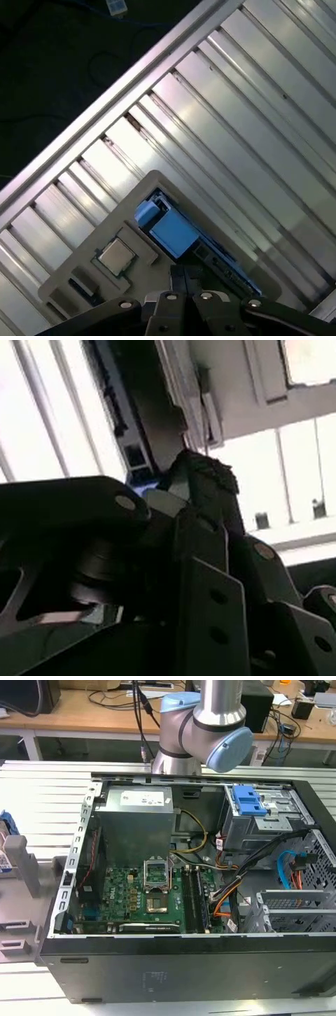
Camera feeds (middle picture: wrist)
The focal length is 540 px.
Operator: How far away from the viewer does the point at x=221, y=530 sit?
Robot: 4.8 inches
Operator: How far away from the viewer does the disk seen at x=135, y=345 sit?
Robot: 6.4 inches
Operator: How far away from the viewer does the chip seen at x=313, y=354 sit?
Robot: 11.7 inches
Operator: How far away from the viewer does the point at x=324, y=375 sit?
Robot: 11.9 inches
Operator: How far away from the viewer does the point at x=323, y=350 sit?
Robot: 11.6 inches
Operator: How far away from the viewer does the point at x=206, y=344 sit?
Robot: 12.0 inches
